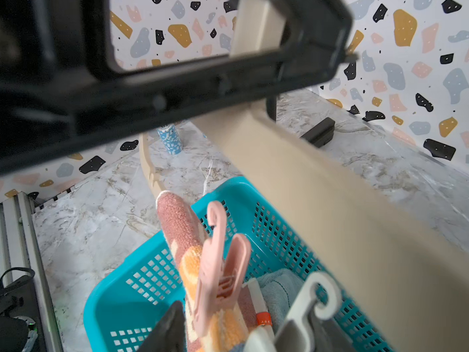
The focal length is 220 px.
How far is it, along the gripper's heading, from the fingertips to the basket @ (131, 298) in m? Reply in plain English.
The fingertips would draw level with the basket after a forward move of 0.141 m.

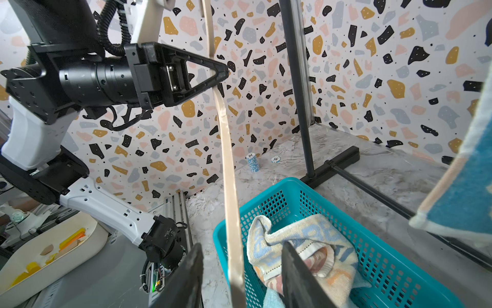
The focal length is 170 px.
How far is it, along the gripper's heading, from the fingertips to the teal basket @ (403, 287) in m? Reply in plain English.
The fingertips would draw level with the teal basket after a forward move of 0.095 m.

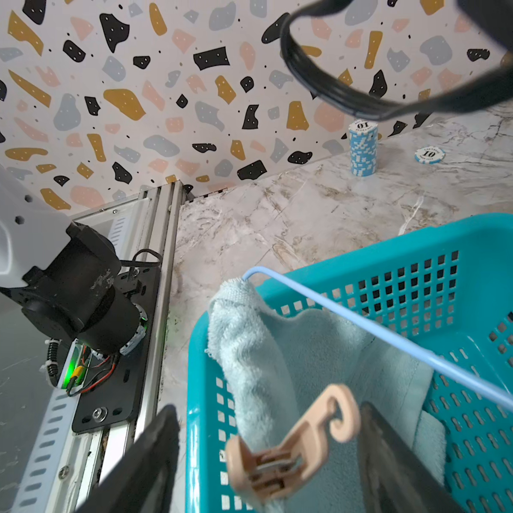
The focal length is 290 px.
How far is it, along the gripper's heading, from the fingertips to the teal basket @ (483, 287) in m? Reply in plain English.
The fingertips would draw level with the teal basket after a forward move of 0.137 m.

